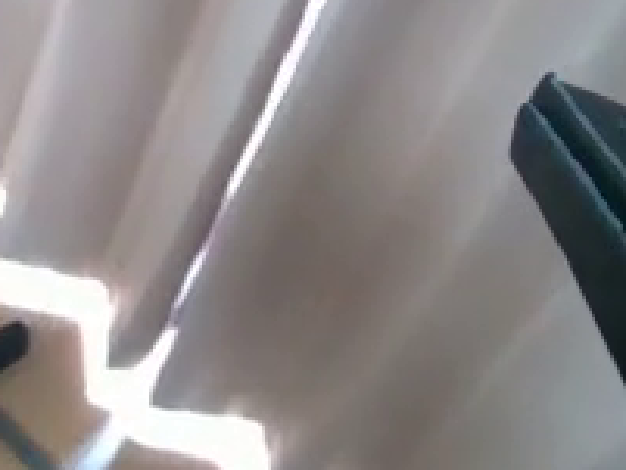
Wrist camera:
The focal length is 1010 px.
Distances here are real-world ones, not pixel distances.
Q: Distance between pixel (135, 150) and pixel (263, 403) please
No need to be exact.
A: 35 centimeters.
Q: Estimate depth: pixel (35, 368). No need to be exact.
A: 115 centimeters.
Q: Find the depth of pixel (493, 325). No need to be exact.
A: 94 centimeters.
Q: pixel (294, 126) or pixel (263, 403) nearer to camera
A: Pixel (294, 126).
